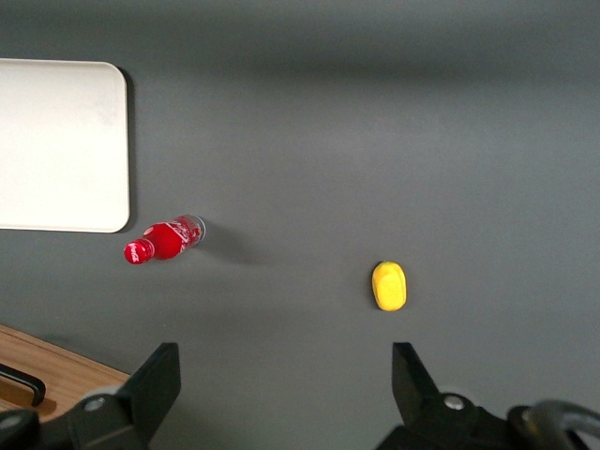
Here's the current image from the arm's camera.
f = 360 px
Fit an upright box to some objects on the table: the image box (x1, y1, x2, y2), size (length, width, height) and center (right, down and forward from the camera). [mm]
- red soda bottle: [124, 215, 205, 264], [48, 45, 181], [-173, 16, 506] mm
- yellow computer mouse: [372, 262, 407, 311], [75, 51, 43], [141, 96, 579] mm

